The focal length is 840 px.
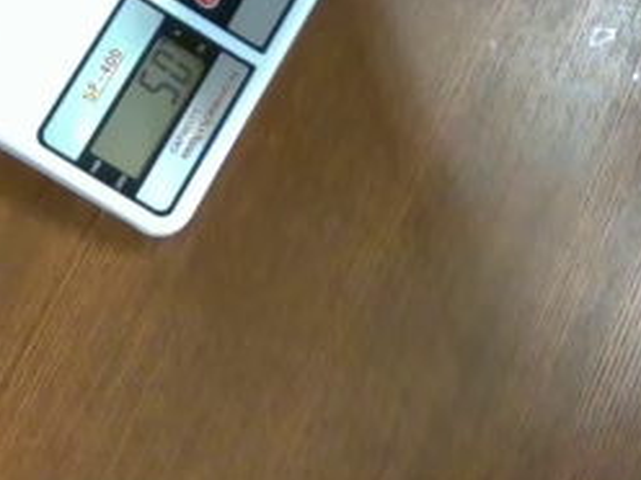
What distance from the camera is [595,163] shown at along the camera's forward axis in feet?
1.178

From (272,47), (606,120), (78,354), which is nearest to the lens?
(78,354)

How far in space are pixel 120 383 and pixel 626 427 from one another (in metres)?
0.193

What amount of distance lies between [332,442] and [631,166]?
0.539 feet

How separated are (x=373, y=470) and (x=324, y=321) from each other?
0.058 m

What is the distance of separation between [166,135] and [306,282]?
76 millimetres

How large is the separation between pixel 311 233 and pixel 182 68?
0.079 meters

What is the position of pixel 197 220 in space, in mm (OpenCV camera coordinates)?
(-47, -7, 317)

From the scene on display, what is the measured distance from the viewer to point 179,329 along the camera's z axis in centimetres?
30.8

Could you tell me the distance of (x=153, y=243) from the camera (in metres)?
0.311

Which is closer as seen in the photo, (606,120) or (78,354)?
(78,354)

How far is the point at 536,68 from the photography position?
361 mm

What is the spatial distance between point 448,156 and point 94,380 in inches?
6.40

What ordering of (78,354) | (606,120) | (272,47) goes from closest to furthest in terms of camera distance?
1. (78,354)
2. (272,47)
3. (606,120)

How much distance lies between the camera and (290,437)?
310mm

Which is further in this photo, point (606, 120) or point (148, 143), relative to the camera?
point (606, 120)

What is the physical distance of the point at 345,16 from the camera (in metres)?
0.346

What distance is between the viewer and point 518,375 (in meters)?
0.335

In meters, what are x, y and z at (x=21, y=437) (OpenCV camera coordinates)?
(-0.107, 0.071, 0.287)

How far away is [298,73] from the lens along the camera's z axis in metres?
0.337

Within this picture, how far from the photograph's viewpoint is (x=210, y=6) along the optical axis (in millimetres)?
315

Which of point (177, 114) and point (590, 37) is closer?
point (177, 114)

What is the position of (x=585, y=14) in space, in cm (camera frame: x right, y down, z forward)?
(10.5, -9.2, 37.0)
